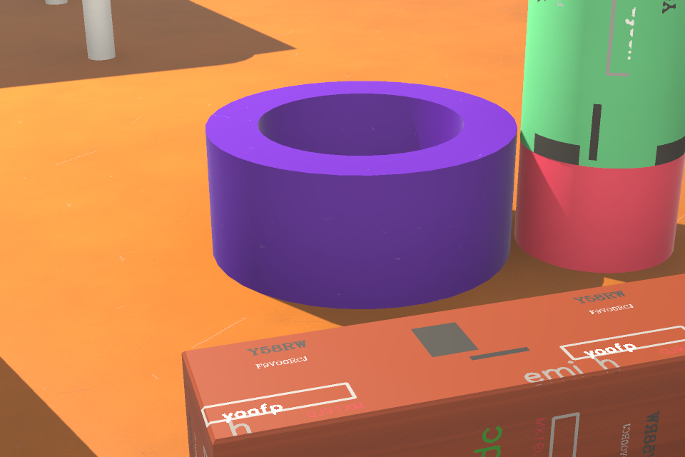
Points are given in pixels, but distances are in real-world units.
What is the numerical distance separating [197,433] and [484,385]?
0.07 metres

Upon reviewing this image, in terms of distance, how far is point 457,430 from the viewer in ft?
0.78

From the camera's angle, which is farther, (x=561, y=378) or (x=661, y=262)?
(x=661, y=262)

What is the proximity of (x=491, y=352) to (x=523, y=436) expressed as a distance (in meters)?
0.02

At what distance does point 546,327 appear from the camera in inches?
10.33

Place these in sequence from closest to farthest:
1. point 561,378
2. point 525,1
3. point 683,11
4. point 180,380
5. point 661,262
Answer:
point 561,378, point 180,380, point 683,11, point 661,262, point 525,1

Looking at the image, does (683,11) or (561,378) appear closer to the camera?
(561,378)

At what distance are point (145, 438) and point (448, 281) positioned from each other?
12.2 centimetres

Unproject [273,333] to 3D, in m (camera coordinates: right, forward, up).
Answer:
(-0.022, 0.341, -0.034)

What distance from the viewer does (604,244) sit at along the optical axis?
0.38 metres

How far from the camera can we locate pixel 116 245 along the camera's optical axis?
0.41 m

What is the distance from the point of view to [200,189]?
46.0 cm

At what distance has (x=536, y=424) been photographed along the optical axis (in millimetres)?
243

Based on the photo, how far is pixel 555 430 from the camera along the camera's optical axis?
9.64 inches

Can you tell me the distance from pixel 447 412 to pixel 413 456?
0.042ft

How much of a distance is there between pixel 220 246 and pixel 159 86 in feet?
0.84

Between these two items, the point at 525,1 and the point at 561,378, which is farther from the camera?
the point at 525,1

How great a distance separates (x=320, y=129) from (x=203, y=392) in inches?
8.13

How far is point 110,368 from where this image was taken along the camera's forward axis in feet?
1.05

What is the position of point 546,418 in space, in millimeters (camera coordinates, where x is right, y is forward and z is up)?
(47, 243, -44)

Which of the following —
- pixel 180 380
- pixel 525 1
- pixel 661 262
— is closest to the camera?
pixel 180 380

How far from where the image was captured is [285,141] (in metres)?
0.42

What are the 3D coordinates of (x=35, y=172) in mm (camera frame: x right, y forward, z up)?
(-140, 482, 26)
